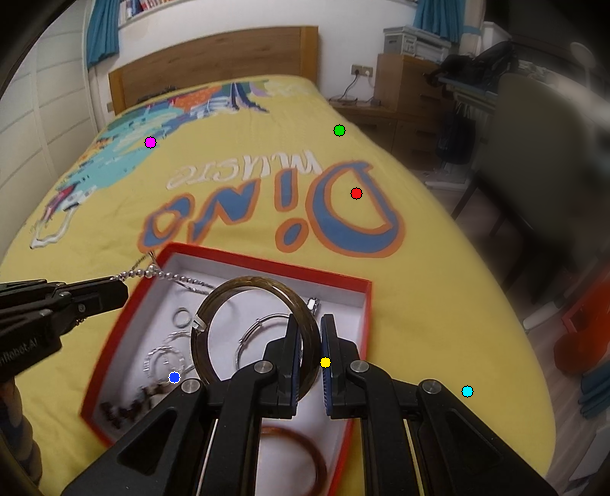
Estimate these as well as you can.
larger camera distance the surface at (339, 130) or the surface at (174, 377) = surface at (339, 130)
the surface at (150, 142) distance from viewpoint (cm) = 58.0
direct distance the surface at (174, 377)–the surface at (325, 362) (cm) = 15.1
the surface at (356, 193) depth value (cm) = 32.4
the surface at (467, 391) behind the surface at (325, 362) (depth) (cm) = 5.9
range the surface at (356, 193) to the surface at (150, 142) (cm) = 72.1
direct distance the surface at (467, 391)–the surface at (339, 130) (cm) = 62.9
